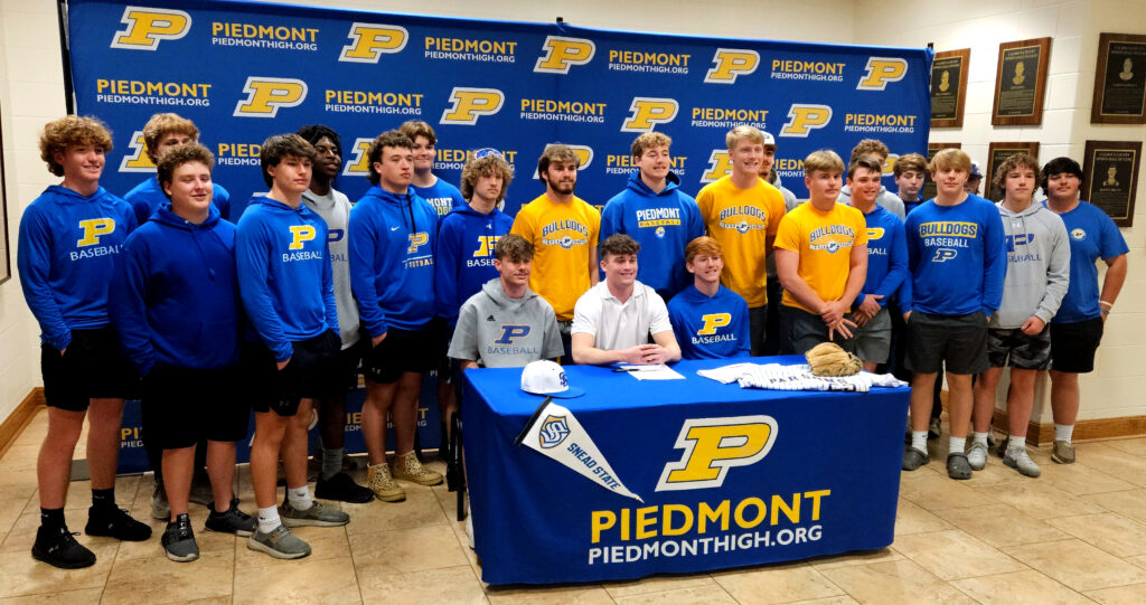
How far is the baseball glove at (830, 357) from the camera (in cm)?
326.2
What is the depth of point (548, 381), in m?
2.961
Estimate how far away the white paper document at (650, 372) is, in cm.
333.0
